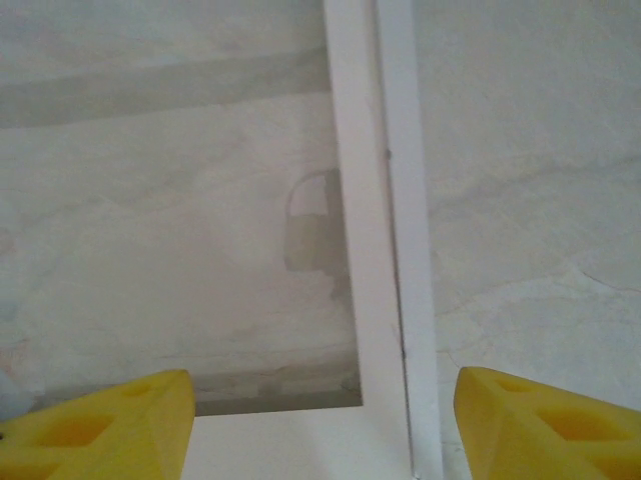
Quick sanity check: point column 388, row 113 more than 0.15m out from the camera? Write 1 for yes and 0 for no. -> 1
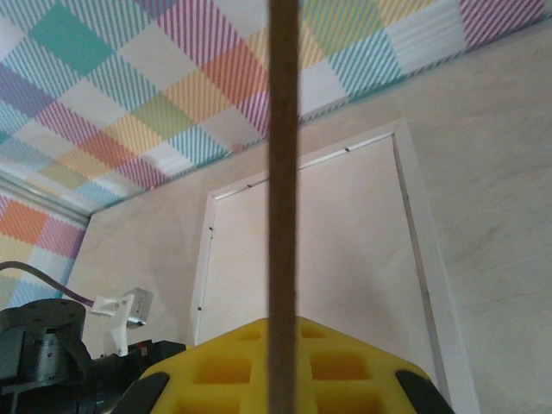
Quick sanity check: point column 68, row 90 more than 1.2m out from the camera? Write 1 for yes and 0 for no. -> 0
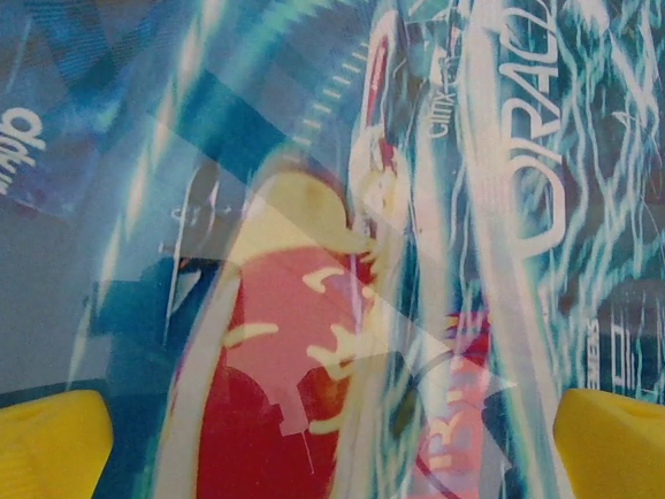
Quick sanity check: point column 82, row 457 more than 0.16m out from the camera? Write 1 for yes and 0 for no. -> 0
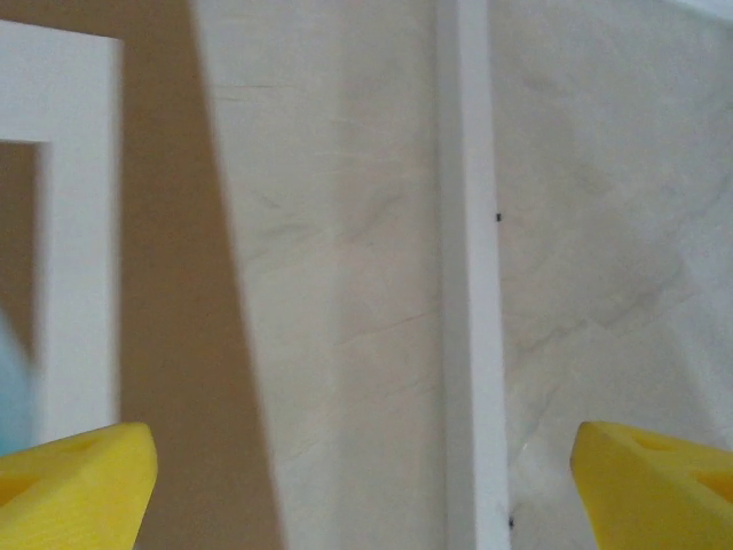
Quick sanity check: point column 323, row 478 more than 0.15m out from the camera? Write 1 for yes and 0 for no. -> 1
